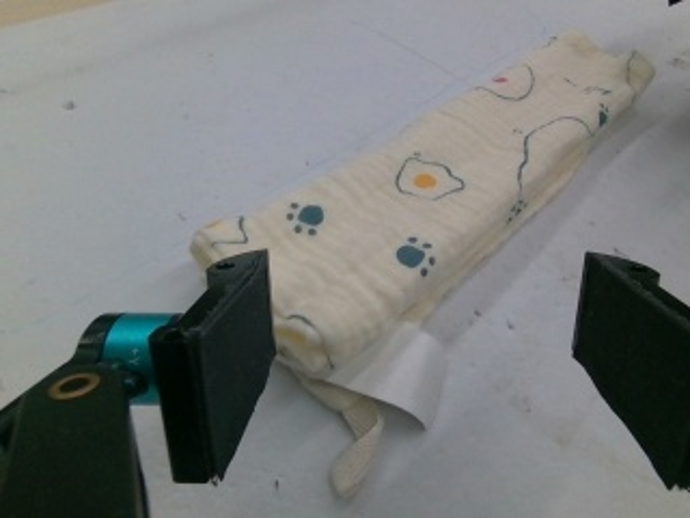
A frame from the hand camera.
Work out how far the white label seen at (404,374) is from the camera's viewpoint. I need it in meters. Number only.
0.156
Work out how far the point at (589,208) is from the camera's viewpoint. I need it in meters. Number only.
0.229
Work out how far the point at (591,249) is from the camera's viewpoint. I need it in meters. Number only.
0.211
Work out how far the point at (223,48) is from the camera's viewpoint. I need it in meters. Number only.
0.296
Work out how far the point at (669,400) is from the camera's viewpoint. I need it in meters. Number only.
0.071
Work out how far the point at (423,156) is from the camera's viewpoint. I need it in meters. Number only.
0.209
